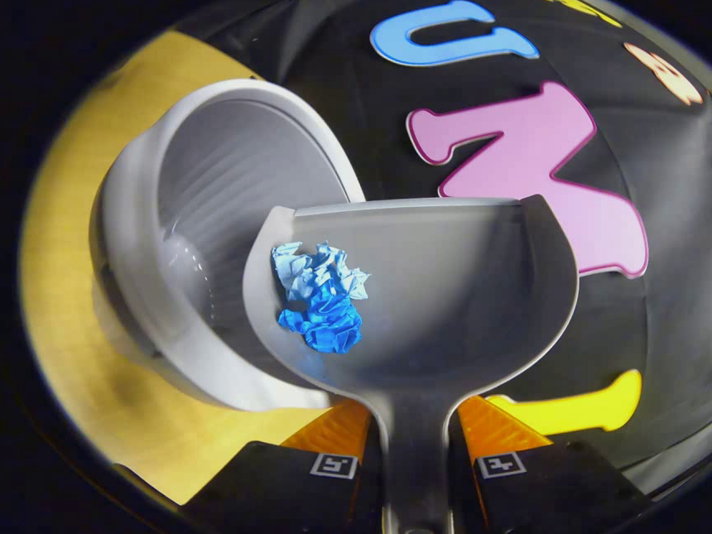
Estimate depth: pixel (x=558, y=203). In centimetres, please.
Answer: 26.2
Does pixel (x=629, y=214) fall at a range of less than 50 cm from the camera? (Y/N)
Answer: Y
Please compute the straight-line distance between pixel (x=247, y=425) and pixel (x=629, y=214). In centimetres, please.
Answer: 63.1
